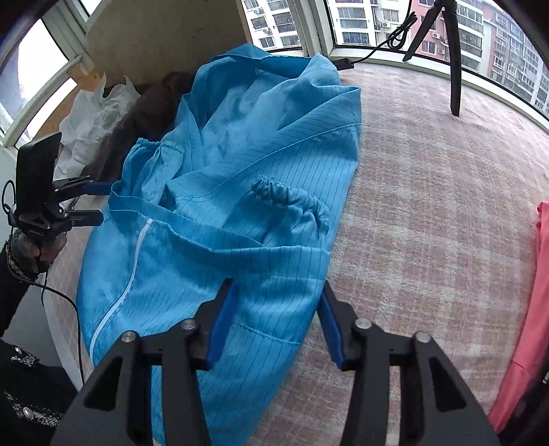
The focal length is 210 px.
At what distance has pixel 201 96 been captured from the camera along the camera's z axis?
258 mm

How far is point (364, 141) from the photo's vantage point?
18.5 centimetres

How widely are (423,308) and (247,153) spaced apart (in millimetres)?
175

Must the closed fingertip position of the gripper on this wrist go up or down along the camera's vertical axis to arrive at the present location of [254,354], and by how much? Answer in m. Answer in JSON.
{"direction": "down", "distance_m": 0.028}

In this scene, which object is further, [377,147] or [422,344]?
[377,147]

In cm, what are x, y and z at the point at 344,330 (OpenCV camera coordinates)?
(2.7, 3.9, 7.2)

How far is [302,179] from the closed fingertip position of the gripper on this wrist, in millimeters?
80

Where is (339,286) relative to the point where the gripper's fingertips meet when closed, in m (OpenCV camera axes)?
(0.040, 0.000, 0.001)

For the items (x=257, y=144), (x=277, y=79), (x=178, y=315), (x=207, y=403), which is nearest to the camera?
(x=207, y=403)

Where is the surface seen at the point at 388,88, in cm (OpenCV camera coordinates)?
(16.7, -20.8, 22.8)

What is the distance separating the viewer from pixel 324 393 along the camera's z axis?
10.0cm

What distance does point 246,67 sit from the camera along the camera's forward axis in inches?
9.85

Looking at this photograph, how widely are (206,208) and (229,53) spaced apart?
26.3 cm

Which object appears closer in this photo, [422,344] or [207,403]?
[422,344]

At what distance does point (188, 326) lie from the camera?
7.0 centimetres

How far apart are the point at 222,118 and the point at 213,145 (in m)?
0.05

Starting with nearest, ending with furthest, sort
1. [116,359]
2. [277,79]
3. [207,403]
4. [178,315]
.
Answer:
[116,359], [207,403], [178,315], [277,79]

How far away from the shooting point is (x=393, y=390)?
0.09 m

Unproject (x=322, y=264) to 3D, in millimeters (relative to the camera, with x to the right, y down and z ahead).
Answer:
(24, 18, 108)

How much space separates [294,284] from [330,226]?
0.05 m

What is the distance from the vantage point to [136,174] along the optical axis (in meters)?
0.23

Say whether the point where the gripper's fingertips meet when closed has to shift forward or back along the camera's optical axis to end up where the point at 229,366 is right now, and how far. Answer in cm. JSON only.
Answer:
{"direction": "back", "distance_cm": 3.5}

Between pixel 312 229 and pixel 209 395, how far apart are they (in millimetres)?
116

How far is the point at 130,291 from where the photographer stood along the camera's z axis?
150 millimetres

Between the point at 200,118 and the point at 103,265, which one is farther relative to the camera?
the point at 200,118

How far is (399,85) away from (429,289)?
297mm

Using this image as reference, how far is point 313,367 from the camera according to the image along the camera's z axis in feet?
0.36
